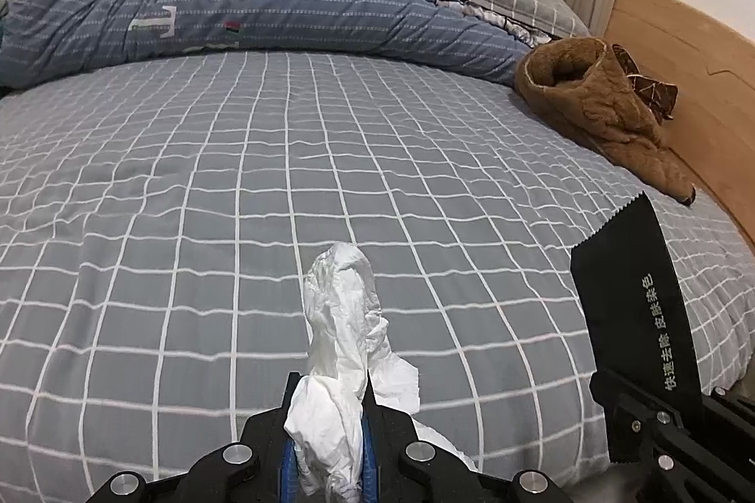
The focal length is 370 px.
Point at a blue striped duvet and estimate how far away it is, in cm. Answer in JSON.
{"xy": [241, 8], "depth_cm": 64.0}
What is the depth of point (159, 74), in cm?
63.0
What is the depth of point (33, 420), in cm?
17.1
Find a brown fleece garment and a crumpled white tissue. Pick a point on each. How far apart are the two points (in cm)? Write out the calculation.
Brown fleece garment: pixel (604, 109), depth ≈ 50.6 cm
Crumpled white tissue: pixel (342, 358), depth ≈ 10.0 cm
Difference in the image plane ≈ 68.2 cm
Depth difference = 50.6 - 10.0 = 40.6 cm
Distance = sqrt(difference in the image plane^2 + depth difference^2) = sqrt(68.2^2 + 40.6^2) = 79.4 cm
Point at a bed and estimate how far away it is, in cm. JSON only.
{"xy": [209, 175], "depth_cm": 35.0}
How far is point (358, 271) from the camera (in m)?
0.109
